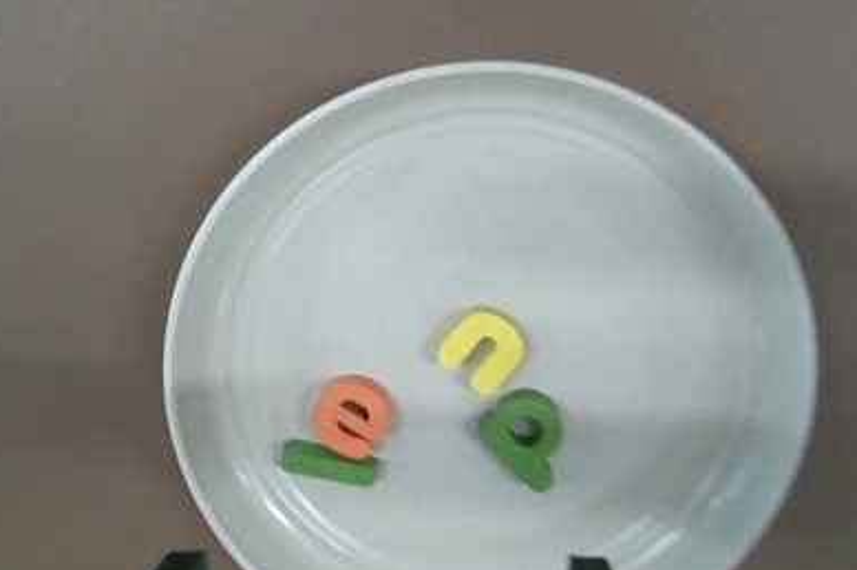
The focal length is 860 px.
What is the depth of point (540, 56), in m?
0.260
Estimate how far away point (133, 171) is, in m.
0.270
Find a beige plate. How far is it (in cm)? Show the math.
Location: (619, 235)
Edge pixels: (164, 367), (818, 367)
Size in the image = 818 - 164 = 654 px
Physical size ≈ 19.8 cm
Depth = focal length · physical size / size in the image = 860 · 19.8 / 654 = 26.0 cm
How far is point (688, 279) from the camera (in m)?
0.267
